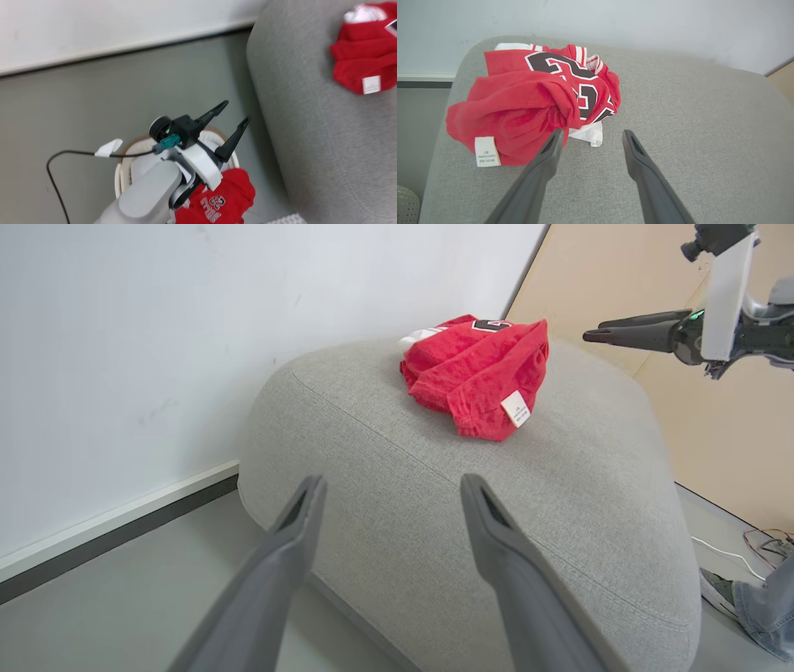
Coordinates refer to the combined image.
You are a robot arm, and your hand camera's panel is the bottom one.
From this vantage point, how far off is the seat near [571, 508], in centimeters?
32
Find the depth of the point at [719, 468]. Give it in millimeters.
1343
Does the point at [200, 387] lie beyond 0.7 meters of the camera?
no
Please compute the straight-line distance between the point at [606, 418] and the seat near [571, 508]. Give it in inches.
10
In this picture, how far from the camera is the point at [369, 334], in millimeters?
746
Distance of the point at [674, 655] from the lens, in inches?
11
